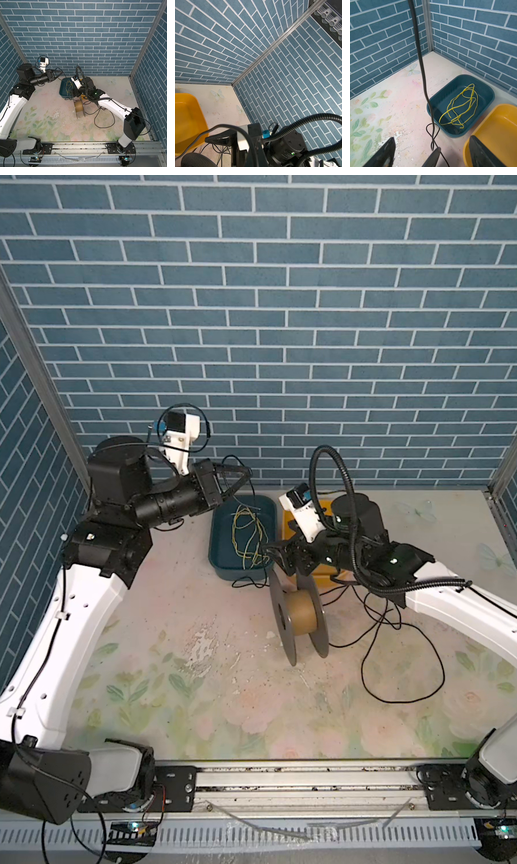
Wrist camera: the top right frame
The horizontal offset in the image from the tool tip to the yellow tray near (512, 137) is 27.1 cm right.
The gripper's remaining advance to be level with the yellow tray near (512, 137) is 14.3 cm.
